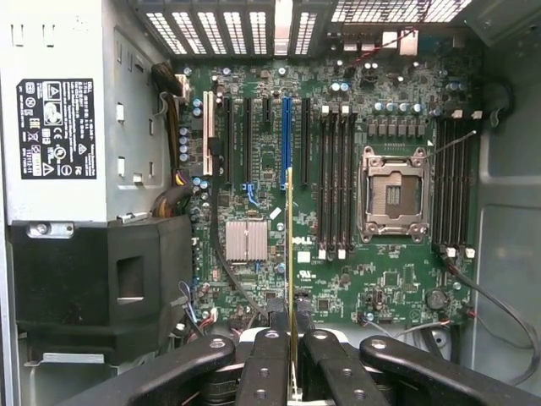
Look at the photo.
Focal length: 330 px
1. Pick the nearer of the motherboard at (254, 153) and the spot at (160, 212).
The spot at (160, 212) is closer to the camera.
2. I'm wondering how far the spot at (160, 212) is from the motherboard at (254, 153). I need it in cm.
Roughly 12.1 cm in a straight line.
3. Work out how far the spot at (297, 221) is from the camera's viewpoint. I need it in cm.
It's 36.4 cm away.
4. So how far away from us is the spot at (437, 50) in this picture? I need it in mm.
Roughly 349 mm.
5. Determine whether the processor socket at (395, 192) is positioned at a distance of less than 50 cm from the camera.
Yes
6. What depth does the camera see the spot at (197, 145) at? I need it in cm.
35.9 cm.
